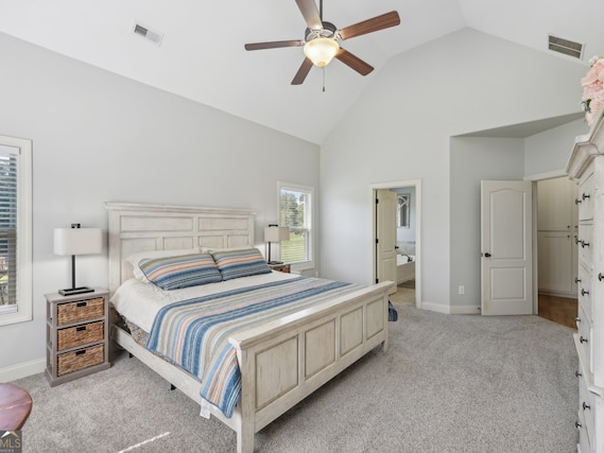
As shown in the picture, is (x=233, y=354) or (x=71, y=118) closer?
(x=233, y=354)

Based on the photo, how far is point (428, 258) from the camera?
15.7 ft

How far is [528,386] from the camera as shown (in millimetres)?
2577

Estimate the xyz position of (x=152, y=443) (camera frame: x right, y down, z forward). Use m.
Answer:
(-0.93, 1.35, 1.87)

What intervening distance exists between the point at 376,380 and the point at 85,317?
8.59 ft

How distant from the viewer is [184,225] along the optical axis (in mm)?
3805

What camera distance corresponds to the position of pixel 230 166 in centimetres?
446

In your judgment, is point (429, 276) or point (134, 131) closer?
point (134, 131)

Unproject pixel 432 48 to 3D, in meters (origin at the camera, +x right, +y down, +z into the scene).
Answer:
(1.97, -2.69, 4.67)

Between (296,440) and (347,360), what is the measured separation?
83 centimetres

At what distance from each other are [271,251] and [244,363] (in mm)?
3438

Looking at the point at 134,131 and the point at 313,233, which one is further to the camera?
the point at 313,233

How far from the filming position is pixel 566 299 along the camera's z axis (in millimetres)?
5339

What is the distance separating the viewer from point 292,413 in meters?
2.18

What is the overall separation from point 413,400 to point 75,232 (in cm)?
312

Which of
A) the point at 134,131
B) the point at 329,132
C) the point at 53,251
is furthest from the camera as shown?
the point at 329,132

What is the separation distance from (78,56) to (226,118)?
1820mm

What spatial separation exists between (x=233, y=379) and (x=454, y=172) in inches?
168

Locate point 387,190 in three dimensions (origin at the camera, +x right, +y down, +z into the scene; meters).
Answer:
(1.61, -0.68, 5.80)

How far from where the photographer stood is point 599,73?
3.78 feet

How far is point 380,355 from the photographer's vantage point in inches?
122

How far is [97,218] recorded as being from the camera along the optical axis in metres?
3.12

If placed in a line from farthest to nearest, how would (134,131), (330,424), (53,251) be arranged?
1. (134,131)
2. (53,251)
3. (330,424)
